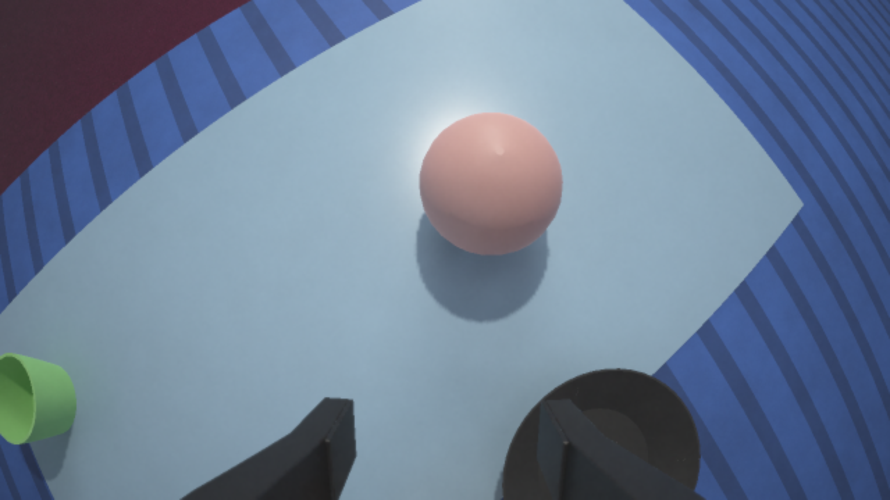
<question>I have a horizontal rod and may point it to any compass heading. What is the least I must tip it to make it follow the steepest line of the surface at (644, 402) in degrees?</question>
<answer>46</answer>
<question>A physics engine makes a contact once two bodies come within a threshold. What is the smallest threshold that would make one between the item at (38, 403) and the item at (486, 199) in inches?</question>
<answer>9.5</answer>
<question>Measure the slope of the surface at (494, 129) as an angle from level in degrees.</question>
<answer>20</answer>
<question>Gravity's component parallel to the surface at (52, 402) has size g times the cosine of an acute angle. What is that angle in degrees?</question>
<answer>6</answer>
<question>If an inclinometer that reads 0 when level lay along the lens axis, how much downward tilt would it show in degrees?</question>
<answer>75</answer>
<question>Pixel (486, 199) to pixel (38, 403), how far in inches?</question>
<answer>10.5</answer>
